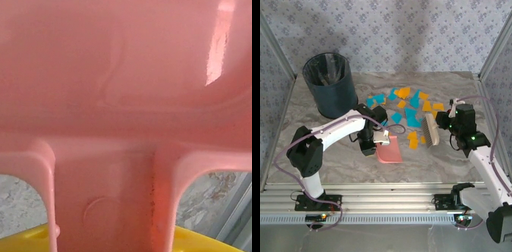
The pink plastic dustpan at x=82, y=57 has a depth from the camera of 88 mm.
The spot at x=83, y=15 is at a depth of 85 mm.
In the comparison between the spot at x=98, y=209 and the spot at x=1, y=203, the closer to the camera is the spot at x=98, y=209.
